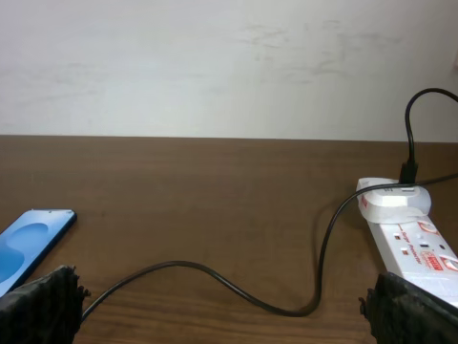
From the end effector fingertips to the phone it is 33.9 centimeters.
